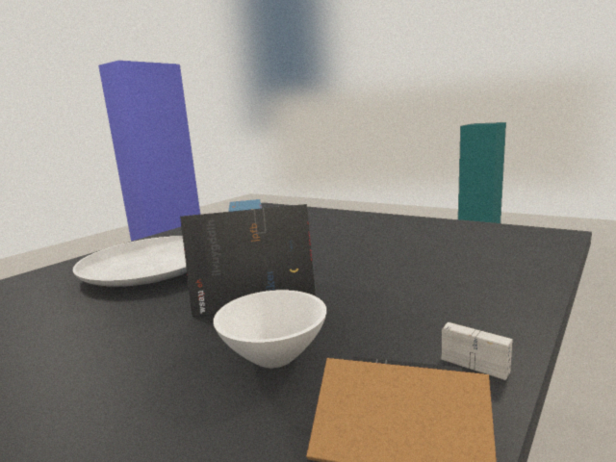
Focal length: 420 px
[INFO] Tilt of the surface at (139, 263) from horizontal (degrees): 0 degrees
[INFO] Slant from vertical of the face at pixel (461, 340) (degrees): 0 degrees
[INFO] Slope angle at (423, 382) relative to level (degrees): 27 degrees
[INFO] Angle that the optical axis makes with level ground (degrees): 15 degrees
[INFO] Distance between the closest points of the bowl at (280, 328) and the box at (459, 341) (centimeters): 11.9 centimetres
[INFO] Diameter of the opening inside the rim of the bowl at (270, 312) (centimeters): 11.1 centimetres
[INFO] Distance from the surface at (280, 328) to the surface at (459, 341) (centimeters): 19.8 centimetres
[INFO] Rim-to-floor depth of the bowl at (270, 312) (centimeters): 4.4 centimetres
